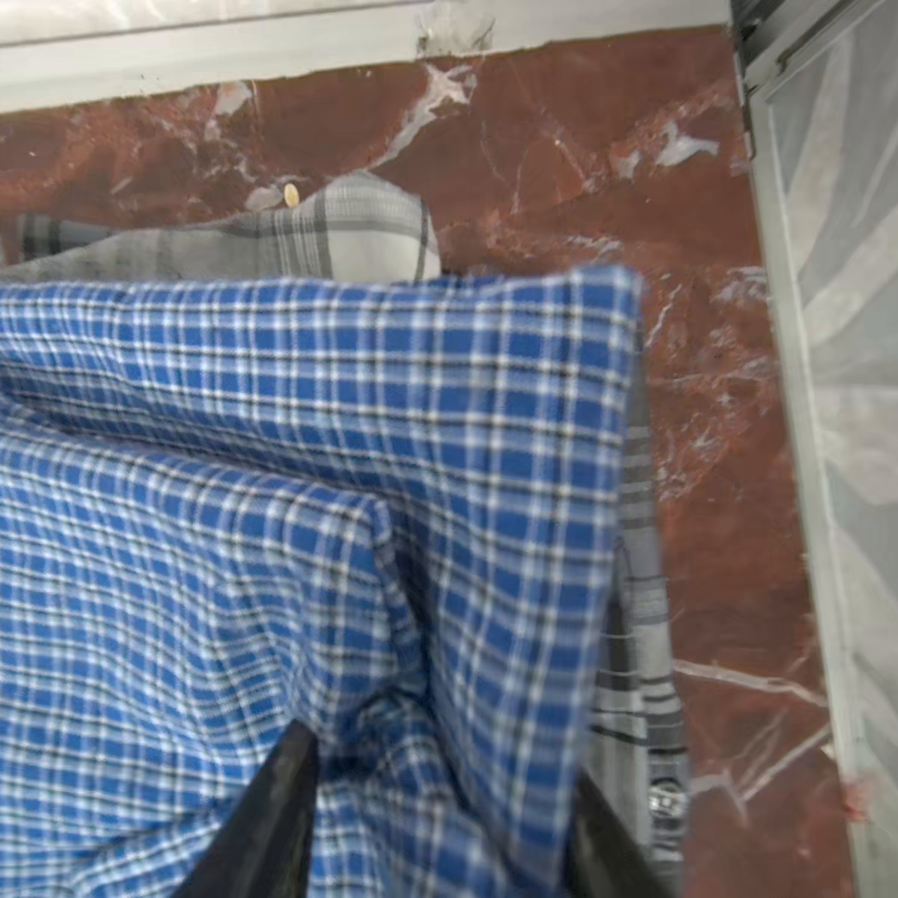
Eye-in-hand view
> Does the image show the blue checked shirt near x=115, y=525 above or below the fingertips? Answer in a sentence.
The blue checked shirt near x=115, y=525 appears above the fingertips in the image.
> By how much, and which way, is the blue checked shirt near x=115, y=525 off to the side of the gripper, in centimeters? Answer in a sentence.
The side-to-side move that centers the gripper on the blue checked shirt near x=115, y=525 is 6.3 cm left.
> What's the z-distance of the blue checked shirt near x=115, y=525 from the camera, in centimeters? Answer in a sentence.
The depth at the blue checked shirt near x=115, y=525 is 10.4 cm.
